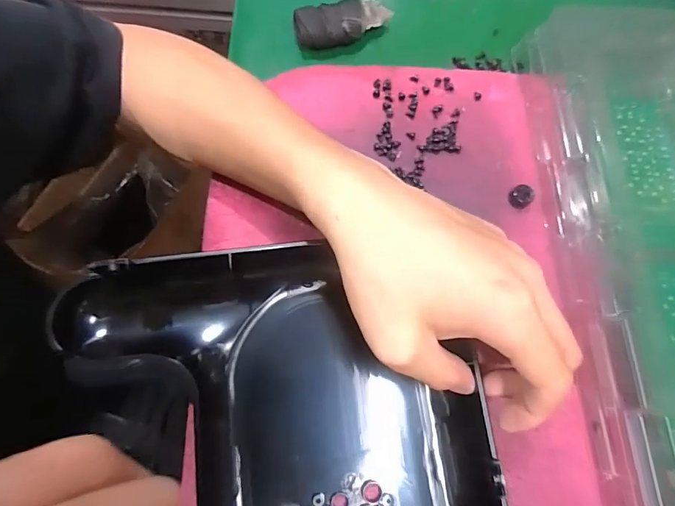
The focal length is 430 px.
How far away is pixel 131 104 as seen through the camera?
0.27 meters

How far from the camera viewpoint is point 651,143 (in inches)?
10.83

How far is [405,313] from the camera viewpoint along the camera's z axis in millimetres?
179

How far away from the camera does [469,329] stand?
17.2cm

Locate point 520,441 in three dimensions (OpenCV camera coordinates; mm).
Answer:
(108, 111, 244)

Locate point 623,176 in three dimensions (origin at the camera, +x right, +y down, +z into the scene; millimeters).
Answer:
(186, -50, 266)

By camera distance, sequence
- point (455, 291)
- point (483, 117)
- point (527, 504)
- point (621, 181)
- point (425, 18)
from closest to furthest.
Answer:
point (455, 291) < point (527, 504) < point (621, 181) < point (483, 117) < point (425, 18)

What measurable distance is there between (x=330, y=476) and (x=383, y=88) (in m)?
0.25

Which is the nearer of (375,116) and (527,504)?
(527,504)

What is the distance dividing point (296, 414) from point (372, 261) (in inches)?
4.50

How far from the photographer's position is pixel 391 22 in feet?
1.11

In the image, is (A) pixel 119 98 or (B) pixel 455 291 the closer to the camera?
(B) pixel 455 291

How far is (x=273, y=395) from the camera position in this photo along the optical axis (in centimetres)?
24.7

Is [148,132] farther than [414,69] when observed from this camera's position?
No

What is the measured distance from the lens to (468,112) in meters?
0.30

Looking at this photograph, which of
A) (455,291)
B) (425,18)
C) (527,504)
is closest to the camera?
(455,291)

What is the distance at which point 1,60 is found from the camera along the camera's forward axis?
23.5cm

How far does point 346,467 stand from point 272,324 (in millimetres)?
89

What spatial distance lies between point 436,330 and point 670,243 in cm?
18.6

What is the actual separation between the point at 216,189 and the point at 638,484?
29.7cm

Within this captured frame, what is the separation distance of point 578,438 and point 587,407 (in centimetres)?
1.9

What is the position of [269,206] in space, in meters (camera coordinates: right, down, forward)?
(-0.043, -0.030, 0.279)

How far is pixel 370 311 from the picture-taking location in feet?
0.61
